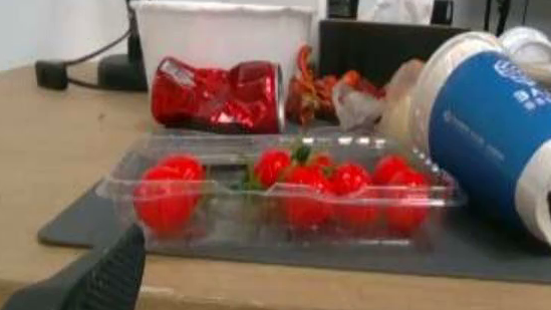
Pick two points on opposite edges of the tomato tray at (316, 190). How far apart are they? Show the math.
True size ≈ 18.7 cm
Endpoints: (97, 190), (457, 190)
Apparent size = 457 - 97 = 360 px
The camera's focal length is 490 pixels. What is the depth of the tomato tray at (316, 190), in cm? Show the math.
Distance from the camera = focal length × true size / apparent size = 490 × 18.7 / 360 = 25.5 cm
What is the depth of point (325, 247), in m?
0.268
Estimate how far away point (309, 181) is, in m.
0.276
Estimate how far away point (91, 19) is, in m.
0.845
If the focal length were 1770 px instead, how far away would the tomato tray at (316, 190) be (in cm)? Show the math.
Distance from the camera = focal length × true size / apparent size = 1770 × 18.7 / 360 = 91.9 cm
